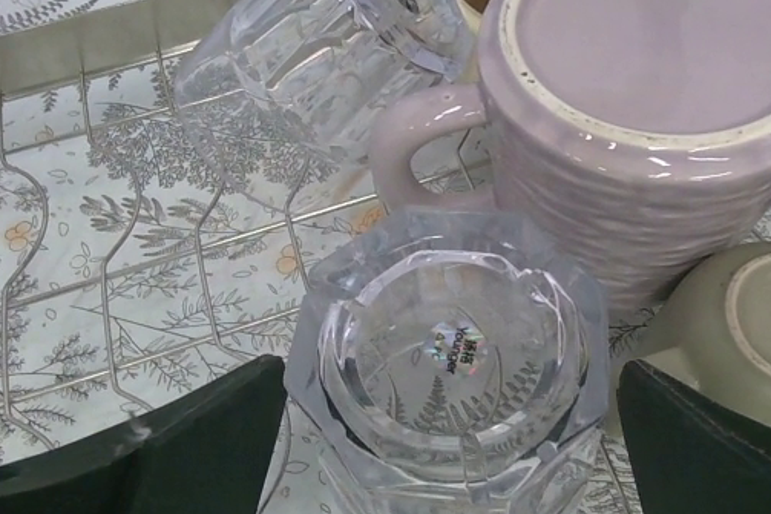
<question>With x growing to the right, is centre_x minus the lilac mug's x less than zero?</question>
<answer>yes</answer>
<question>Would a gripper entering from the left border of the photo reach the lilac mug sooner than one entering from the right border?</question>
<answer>no</answer>
